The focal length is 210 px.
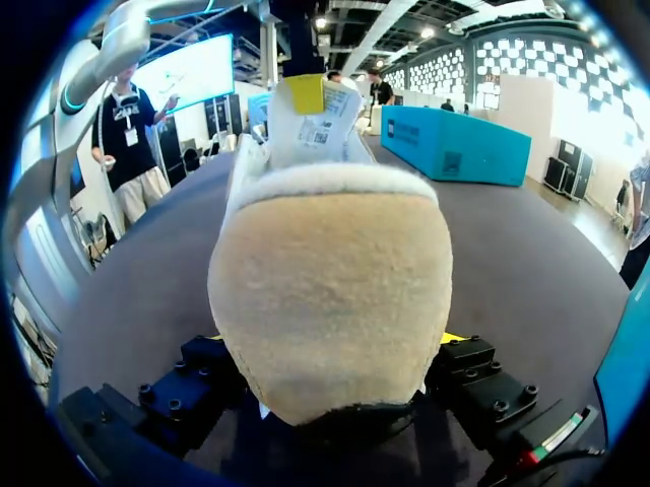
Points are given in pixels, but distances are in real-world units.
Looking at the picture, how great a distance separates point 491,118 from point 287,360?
665.8 cm

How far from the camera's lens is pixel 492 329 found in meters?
0.125

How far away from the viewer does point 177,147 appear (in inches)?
76.20

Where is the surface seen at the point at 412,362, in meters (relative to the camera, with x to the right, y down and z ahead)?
(0.022, 0.034, 0.055)

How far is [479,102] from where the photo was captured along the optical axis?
154.12 inches

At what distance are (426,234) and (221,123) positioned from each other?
16.575ft

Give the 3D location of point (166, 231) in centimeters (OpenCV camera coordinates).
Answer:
(-27.7, -2.9, 25.9)

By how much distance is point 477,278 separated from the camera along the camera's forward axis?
0.553ft

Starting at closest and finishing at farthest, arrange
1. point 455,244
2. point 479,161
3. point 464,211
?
point 455,244, point 464,211, point 479,161

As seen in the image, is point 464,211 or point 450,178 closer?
point 464,211

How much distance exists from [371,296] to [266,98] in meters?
3.178

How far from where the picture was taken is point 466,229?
0.232 m

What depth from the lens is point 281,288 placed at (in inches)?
2.00

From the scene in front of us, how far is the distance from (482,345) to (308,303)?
0.229 ft

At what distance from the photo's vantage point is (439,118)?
11.60 inches

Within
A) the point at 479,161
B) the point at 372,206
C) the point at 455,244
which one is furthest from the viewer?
the point at 479,161

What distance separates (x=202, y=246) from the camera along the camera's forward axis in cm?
22.3

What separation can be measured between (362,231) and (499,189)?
47.8cm

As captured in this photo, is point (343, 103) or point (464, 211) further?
point (464, 211)

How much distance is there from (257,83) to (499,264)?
637.8cm

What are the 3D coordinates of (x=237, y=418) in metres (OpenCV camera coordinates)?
(-0.061, 0.101, 0.086)

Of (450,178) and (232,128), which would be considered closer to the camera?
(450,178)

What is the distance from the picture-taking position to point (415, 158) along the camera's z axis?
1.365 ft
